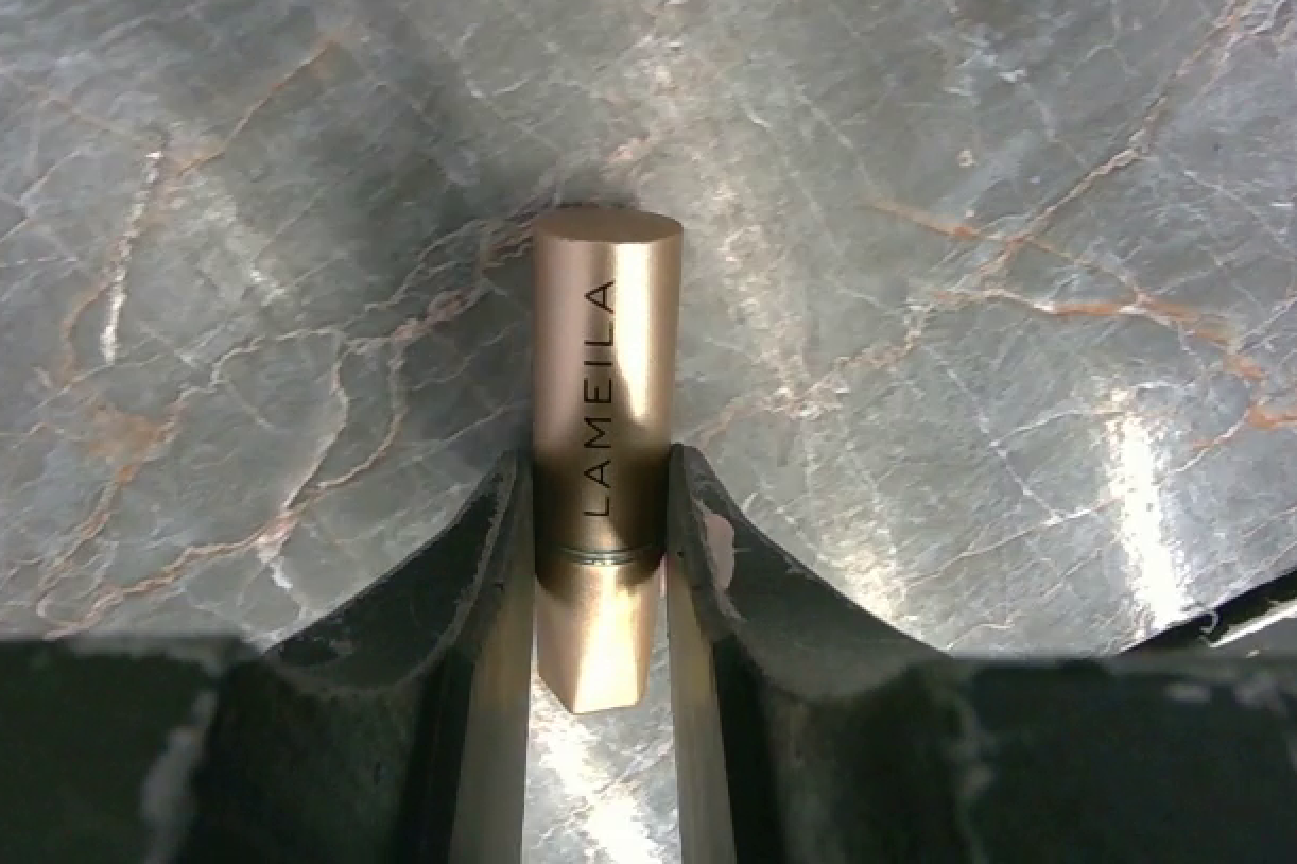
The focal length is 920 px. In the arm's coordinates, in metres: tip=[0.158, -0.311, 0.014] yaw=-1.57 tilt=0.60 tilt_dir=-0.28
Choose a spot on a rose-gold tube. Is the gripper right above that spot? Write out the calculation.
Rose-gold tube: pixel (608, 249)
Spot straight below the gripper: (600, 472)
Error right in the image: about -0.002 m
Error up in the image: about 0.040 m
Image right, in the arm's axes = (cos(yaw), sin(yaw)) = (cos(-1.57), sin(-1.57)) = (0.001, -1.000)
Image up, in the arm's axes = (-sin(yaw), cos(yaw)) = (1.000, 0.001)
Move = error right * image right + error up * image up = -0.002 * (0.001, -1.000) + 0.040 * (1.000, 0.001) = (0.040, 0.002) m
Goal = tip + move = (0.158, -0.311) + (0.040, 0.002) = (0.198, -0.309) m
Distance to move = sqrt(0.040^2 + 0.002^2) = 0.040 m
Lined up (within 0.02 m)? 0.040 >= 0.02, so no
